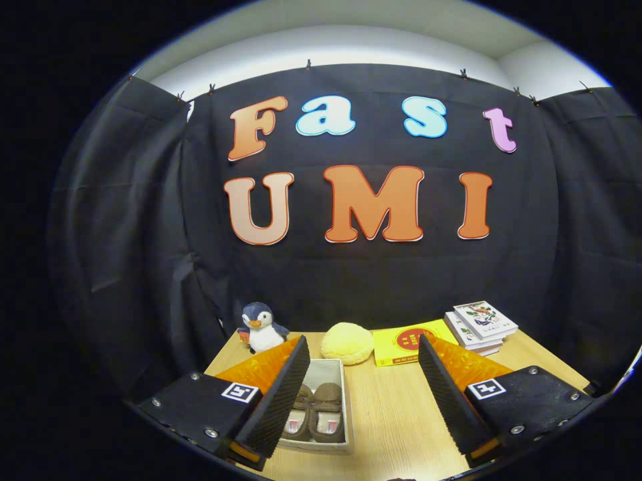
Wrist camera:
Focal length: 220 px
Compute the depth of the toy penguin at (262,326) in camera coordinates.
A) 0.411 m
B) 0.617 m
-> B
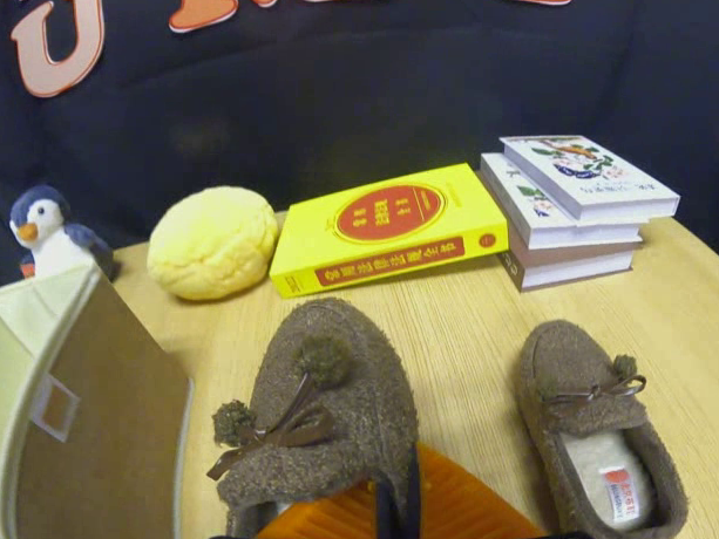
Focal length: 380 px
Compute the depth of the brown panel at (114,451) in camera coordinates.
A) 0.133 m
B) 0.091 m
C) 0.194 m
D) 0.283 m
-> C
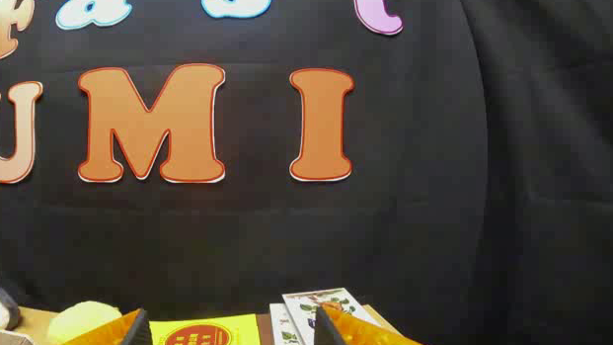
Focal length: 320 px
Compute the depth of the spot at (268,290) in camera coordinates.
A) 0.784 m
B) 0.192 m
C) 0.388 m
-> A
